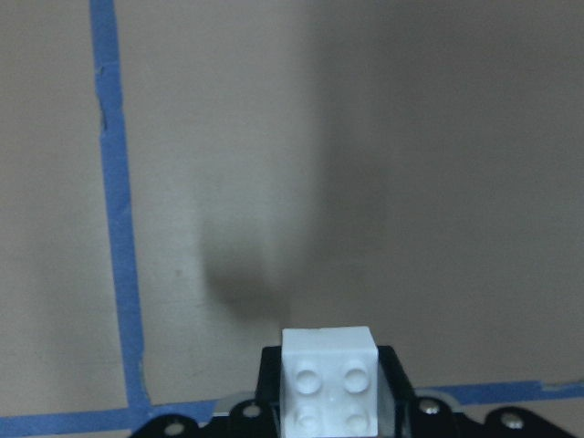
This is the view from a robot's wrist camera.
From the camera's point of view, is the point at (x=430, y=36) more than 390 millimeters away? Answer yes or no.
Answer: no
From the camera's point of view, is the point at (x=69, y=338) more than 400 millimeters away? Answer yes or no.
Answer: no
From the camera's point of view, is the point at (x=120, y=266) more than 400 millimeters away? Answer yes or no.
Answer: no
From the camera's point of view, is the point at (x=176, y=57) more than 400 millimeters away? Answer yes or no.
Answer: no
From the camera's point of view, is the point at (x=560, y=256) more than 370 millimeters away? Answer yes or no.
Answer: no
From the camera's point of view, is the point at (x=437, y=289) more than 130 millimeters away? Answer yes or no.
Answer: yes
